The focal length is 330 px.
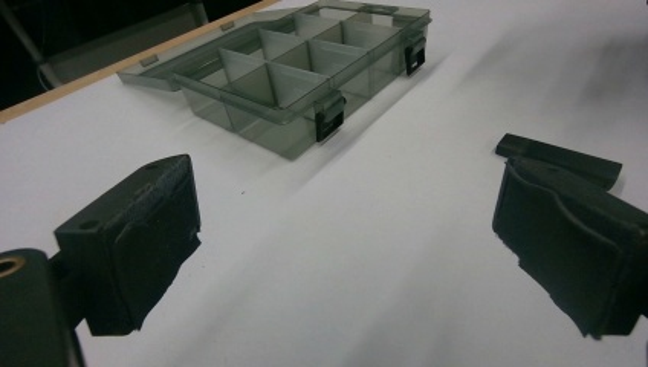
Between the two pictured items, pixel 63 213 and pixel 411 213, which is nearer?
pixel 411 213

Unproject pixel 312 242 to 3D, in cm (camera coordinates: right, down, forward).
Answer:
(-0.6, 3.2, 17.9)

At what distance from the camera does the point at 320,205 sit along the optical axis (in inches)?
7.82

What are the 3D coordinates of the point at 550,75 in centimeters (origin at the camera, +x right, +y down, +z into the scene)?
(19.2, -9.2, 27.9)

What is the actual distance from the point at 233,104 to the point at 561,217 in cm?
20.4

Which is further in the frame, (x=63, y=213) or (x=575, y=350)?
(x=63, y=213)

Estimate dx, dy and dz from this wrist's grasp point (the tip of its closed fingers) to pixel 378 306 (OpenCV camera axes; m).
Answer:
(0.020, 0.060, 0.041)

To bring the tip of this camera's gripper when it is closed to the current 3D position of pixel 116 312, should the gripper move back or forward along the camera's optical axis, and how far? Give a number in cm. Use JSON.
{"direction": "back", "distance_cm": 4.1}

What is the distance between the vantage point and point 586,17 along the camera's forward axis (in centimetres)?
36.6

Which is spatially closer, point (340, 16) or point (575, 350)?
point (575, 350)

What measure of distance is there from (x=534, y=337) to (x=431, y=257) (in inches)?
2.01

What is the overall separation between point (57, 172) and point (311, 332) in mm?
244

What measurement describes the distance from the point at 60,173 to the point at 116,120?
0.08 meters

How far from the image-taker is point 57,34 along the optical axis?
1394mm

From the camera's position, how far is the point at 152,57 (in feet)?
1.26

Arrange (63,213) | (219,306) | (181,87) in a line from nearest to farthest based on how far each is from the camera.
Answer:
(219,306) < (63,213) < (181,87)

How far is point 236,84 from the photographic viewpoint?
244 mm

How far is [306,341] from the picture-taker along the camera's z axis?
5.54 inches

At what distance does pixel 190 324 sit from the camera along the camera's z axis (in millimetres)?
152

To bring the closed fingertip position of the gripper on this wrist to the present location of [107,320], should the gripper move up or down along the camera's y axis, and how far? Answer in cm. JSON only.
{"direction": "down", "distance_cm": 3.3}

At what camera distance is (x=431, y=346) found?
0.13 meters

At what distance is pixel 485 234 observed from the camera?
17.0 cm

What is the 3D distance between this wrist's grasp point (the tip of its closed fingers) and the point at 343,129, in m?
0.15

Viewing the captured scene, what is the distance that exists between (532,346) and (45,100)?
21.08 inches

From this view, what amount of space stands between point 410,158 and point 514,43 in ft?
0.71

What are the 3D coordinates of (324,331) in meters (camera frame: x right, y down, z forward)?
(0.000, 0.064, 0.143)

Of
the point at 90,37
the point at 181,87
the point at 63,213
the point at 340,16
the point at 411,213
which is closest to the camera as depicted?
the point at 411,213
